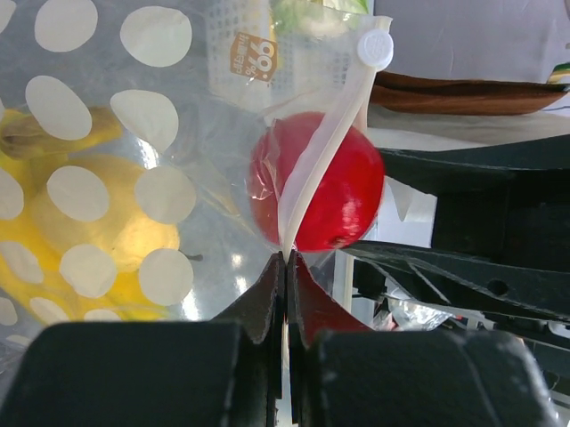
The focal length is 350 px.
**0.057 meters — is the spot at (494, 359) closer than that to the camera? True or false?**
True

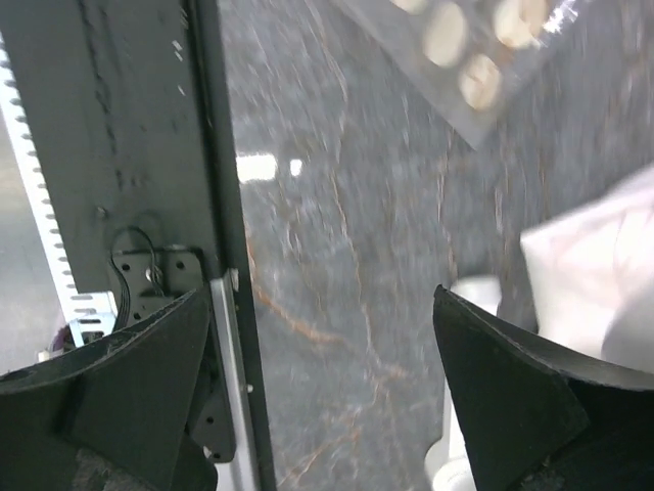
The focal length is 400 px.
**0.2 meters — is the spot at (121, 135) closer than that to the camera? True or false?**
False

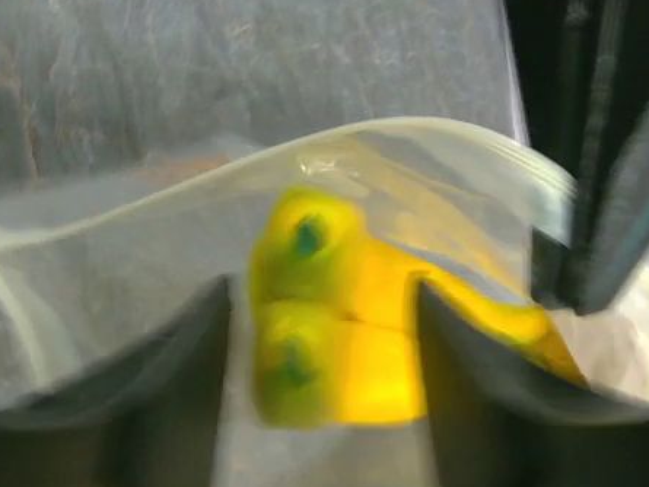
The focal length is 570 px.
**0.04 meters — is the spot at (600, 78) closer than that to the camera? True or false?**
False

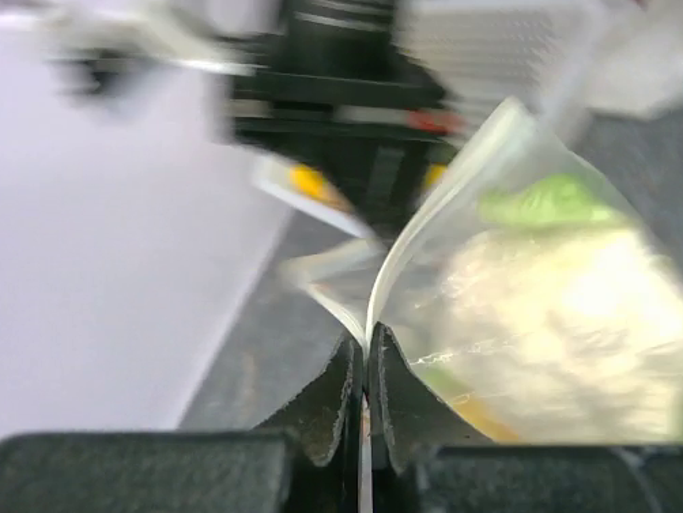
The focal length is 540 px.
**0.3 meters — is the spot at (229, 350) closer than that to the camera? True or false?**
False

